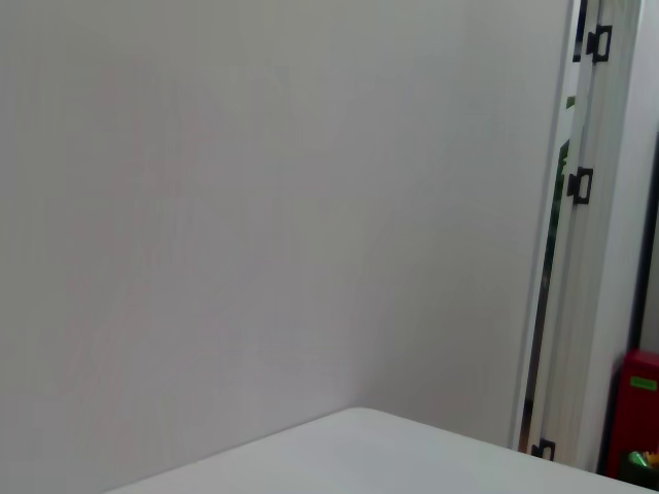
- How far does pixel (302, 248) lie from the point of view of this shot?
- 64.9 cm
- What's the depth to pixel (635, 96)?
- 224.8 cm
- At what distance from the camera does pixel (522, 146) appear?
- 123.0 cm
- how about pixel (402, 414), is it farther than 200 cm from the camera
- No
